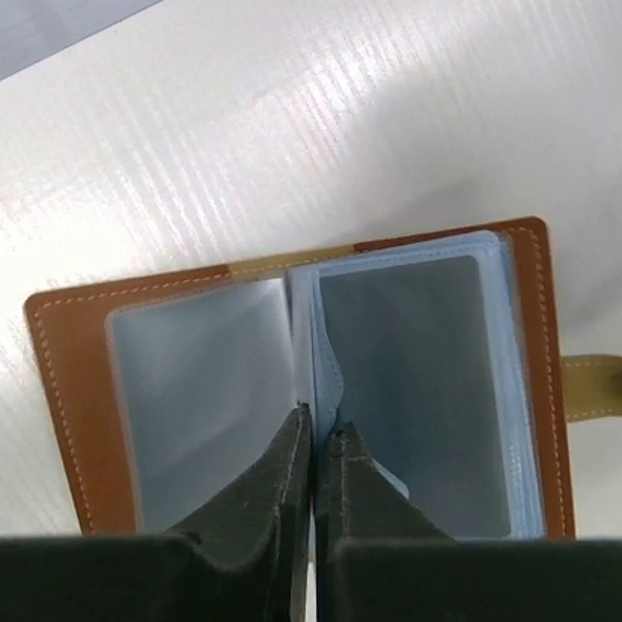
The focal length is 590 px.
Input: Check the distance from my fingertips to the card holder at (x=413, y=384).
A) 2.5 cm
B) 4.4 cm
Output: A) 2.5 cm
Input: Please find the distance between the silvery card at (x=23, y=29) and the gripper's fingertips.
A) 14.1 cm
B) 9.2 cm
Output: A) 14.1 cm
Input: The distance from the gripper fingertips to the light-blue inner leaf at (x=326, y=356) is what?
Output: 2.0 cm.
